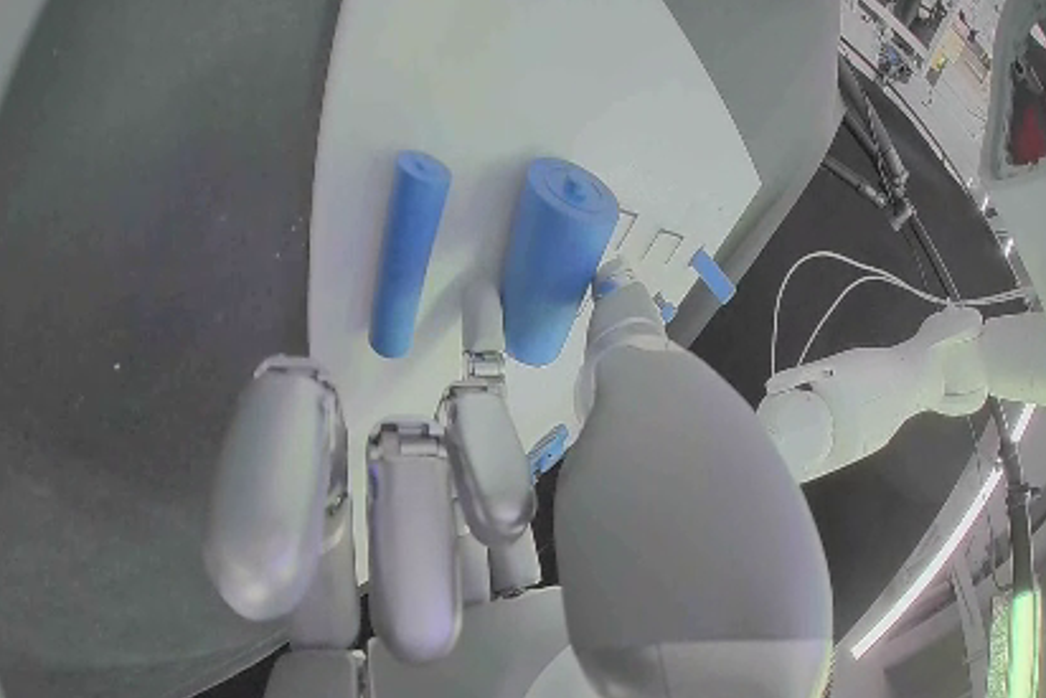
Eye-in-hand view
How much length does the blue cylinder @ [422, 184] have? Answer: Roughly 1.9 inches.
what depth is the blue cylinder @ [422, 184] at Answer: Approximately 2.7 inches.
